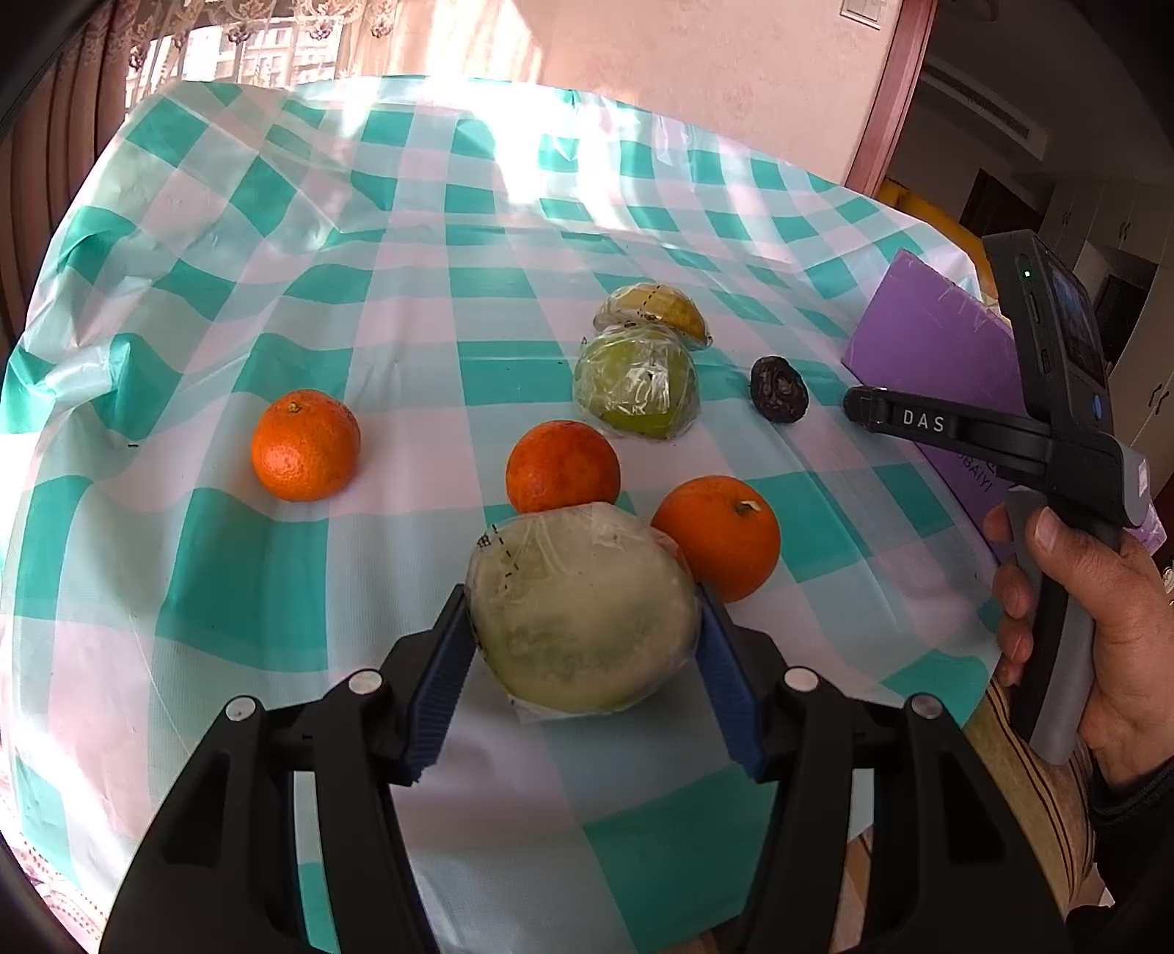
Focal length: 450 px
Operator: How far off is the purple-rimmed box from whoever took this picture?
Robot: around 9.9 inches
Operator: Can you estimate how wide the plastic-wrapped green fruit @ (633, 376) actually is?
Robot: around 2.2 inches
